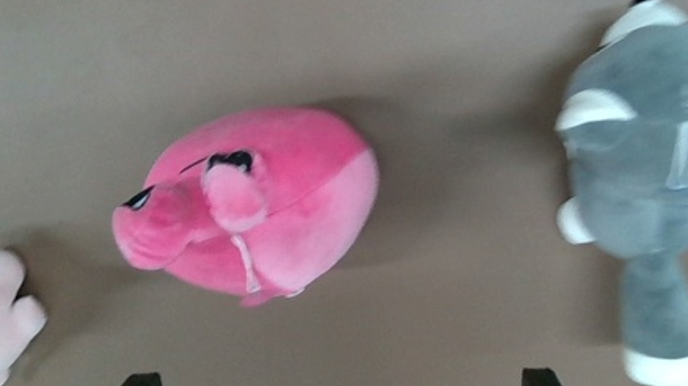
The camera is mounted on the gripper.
Judging by the image, how wide do you think the pink toy at pixel (259, 198) is? No need to be exact.
Answer: It measures about 0.17 metres.
Along the viewing direction, how far away is the pink toy at pixel (259, 198)? No need to be exact.
Answer: Looks like 0.37 metres.
